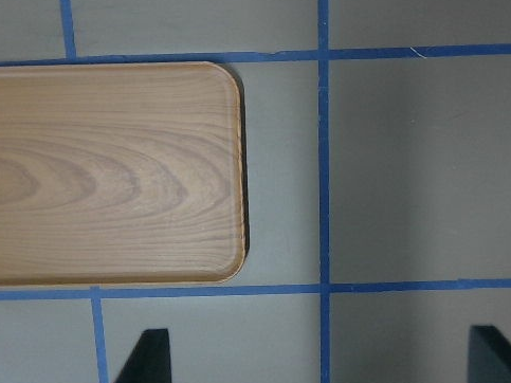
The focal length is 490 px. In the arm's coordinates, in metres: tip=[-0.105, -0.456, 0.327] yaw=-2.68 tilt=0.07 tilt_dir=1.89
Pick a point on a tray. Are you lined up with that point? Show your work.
Tray: pixel (86, 172)
Going straight down, the gripper lands at: (293, 161)
Error right in the picture ≈ -0.208 m
Error up in the picture ≈ -0.010 m
Picture right, in the arm's axes = (cos(yaw), sin(yaw)) = (cos(-2.68), sin(-2.68)) = (-0.895, -0.445)
Picture up, in the arm's axes = (-sin(yaw), cos(yaw)) = (0.445, -0.895)
Move = error right · picture right + error up · picture up = -0.208 · (-0.895, -0.445) + (-0.010) · (0.445, -0.895) = (0.182, 0.102) m
New position = tip + move = (-0.105, -0.456) + (0.182, 0.102) = (0.077, -0.354) m
Length of the move = √(0.182² + 0.102²) = 0.209 m
Lined up (within 0.02 m)? 0.209 ≥ 0.02, so no
